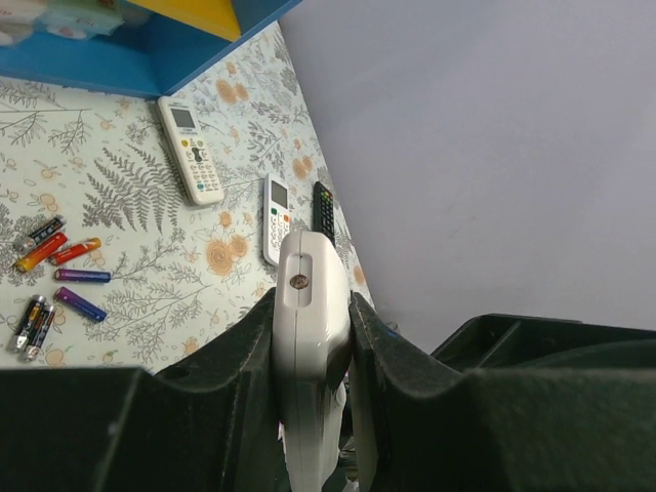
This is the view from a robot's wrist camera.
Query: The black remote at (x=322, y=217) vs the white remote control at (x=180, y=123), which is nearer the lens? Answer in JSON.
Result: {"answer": "white remote control"}
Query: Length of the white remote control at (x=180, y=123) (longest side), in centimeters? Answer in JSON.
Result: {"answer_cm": 13.2}
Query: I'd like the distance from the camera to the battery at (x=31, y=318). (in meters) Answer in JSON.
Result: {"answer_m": 0.298}
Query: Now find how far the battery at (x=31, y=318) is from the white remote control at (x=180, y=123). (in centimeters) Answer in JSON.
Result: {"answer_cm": 26.6}
